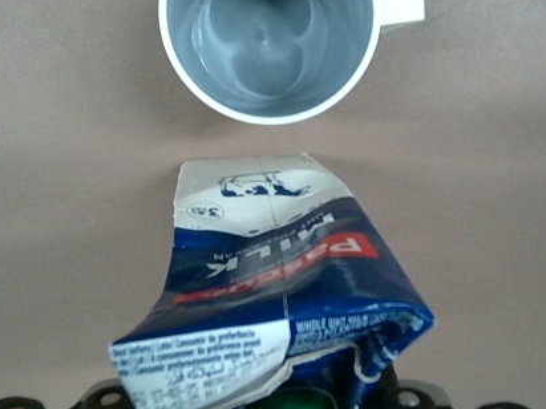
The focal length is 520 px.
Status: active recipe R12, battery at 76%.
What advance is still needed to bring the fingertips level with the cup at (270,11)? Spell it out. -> Five inches.
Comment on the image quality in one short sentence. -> The image is somewhat soft and grainy, with muted colours.
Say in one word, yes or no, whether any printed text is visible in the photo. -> Yes
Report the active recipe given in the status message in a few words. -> Recipe R12
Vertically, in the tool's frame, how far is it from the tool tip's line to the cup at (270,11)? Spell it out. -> Up six inches.
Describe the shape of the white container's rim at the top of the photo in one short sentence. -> The rim is round.
